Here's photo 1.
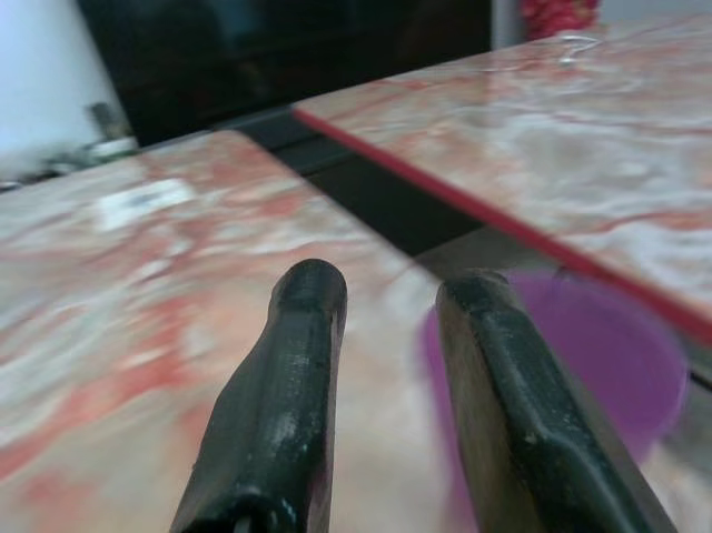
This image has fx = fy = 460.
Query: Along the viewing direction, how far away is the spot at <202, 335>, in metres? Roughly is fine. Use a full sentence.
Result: The distance between the camera and the spot at <202, 335> comes out to 0.29 m.
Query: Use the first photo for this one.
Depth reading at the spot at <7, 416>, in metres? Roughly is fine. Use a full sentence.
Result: In camera coordinates, the spot at <7, 416> has a depth of 0.25 m.
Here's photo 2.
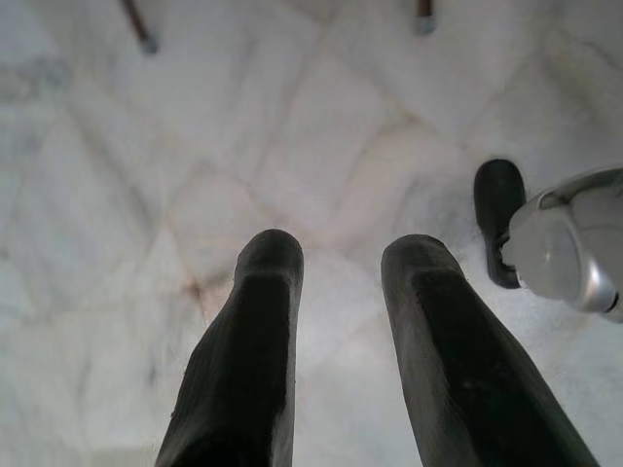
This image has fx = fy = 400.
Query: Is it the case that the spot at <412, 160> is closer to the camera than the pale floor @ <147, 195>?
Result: yes
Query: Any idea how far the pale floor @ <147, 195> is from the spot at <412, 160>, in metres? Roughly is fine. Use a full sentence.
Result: As the crow flies, the pale floor @ <147, 195> to the spot at <412, 160> is 0.47 m.
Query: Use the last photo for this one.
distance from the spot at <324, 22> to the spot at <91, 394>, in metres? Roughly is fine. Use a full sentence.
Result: The spot at <91, 394> lies at a distance from the spot at <324, 22> of about 0.86 m.
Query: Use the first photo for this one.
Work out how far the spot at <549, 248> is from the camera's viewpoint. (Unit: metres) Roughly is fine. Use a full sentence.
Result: The range from the camera to the spot at <549, 248> is 0.31 m.
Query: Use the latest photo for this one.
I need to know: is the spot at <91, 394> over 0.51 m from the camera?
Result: yes
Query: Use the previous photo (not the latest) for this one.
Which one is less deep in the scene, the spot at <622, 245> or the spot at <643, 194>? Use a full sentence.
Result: Comparing the spot at <622, 245> with the spot at <643, 194>, the nearer to the camera is the spot at <622, 245>.
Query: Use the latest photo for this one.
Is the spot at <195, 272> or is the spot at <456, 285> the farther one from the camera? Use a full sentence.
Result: Depth comparison of the spot at <195, 272> and the spot at <456, 285>: the farther is the spot at <195, 272>.
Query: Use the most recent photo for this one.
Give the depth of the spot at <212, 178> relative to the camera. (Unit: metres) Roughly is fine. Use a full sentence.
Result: The spot at <212, 178> is at a depth of 0.68 m.
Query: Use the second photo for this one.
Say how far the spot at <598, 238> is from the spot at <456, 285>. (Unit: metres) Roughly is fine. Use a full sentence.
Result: The straight-line distance between the spot at <598, 238> and the spot at <456, 285> is 0.22 m.
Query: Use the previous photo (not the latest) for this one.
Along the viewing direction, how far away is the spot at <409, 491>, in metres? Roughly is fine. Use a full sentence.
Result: The spot at <409, 491> lies at roughly 0.19 m from the camera.
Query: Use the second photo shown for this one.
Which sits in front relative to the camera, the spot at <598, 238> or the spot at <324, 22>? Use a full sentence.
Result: Out of the spot at <598, 238> and the spot at <324, 22>, closest to the camera is the spot at <598, 238>.
